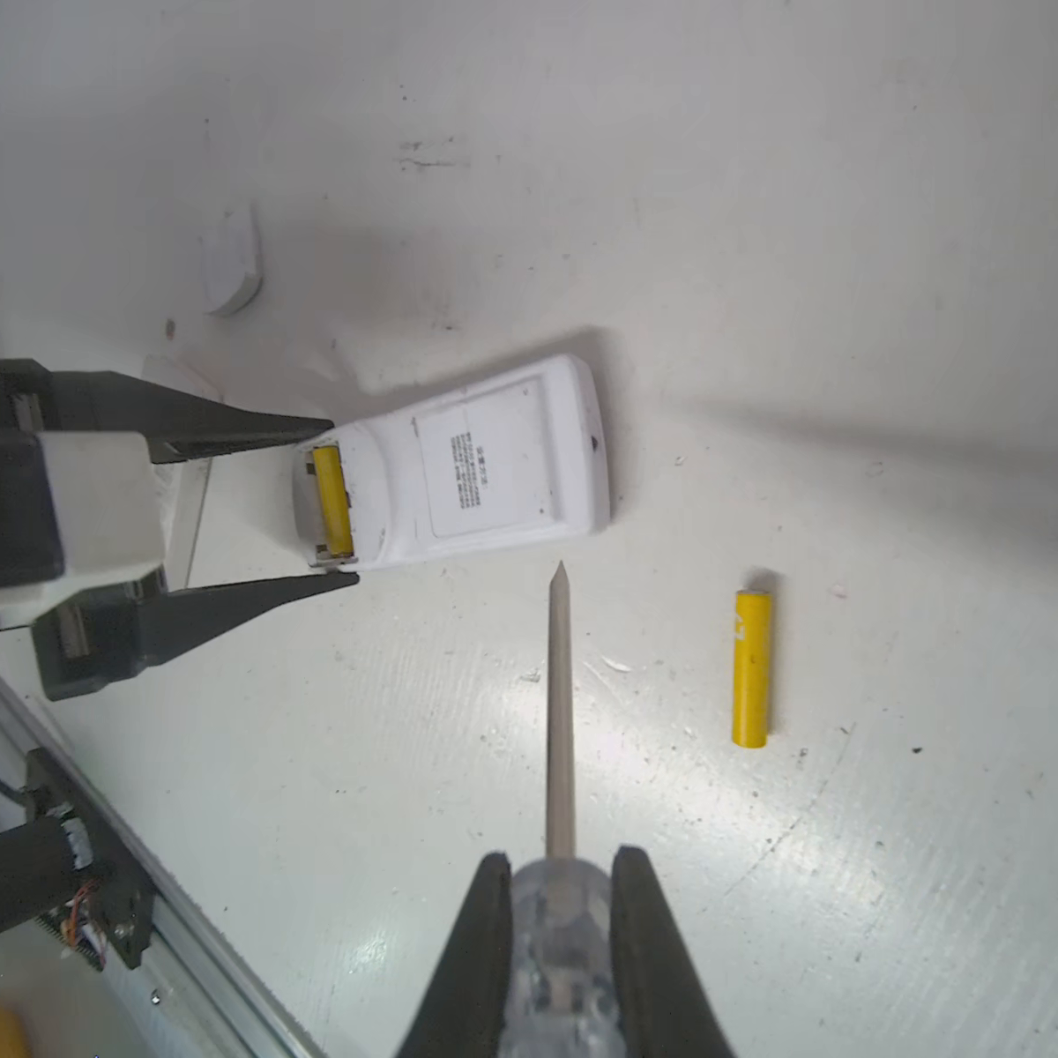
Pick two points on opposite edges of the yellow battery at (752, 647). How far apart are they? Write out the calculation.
Actual span ≈ 4.2 cm
Endpoints: (750, 747), (754, 592)
Apparent span = √((754 − 750)² + (747 − 592)²) = 155 px
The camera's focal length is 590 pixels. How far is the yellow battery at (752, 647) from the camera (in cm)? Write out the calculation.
Depth = focal length × actual span / apparent span = 590 × 4.2 / 155 = 16.0 cm
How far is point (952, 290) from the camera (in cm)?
14.3
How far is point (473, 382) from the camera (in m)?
0.221
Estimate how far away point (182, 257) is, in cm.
32.2
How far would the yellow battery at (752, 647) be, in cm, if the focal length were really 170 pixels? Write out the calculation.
Depth = focal length × actual span / apparent span = 170 × 4.2 / 155 = 4.6 cm
